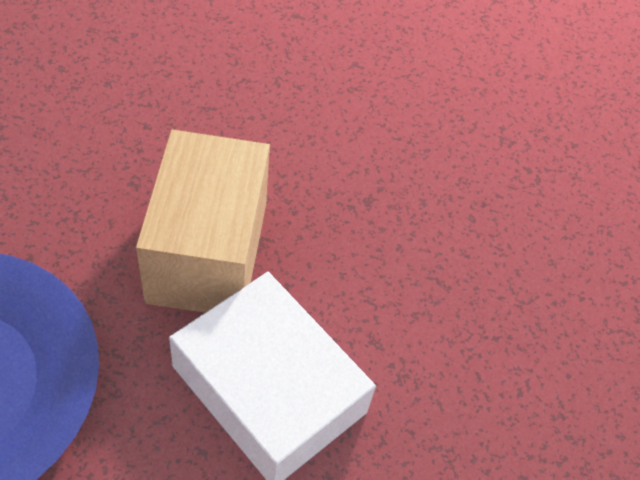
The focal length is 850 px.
(1) What's the camera's distance to the box at (x=271, y=377)?
Solution: About 42.8 centimeters from the camera.
(2) Could you tell me how far apart the box at (x=271, y=377) and point (x=313, y=199) really are?
Solution: approx 14.8 centimeters
(3) Point (x=267, y=216) further away than the block at (x=203, y=221)?
Solution: Yep.
(4) Depth estimate for point (x=423, y=215), please.
Solution: About 54.0 centimeters.
(5) Find the depth of point (x=167, y=204).
Solution: Roughly 45.7 centimeters.
(6) How far are the block at (x=203, y=221) and point (x=423, y=215) from each other?
Solution: Close to 15.5 centimeters.
